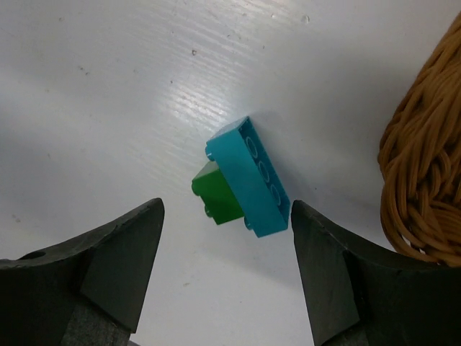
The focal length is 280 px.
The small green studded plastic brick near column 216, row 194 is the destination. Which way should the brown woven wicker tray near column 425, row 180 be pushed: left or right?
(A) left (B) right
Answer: (A) left
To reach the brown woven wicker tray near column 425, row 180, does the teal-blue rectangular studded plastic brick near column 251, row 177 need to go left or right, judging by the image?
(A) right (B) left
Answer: (A) right
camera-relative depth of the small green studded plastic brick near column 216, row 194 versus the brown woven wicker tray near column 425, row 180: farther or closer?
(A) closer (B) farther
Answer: (B) farther
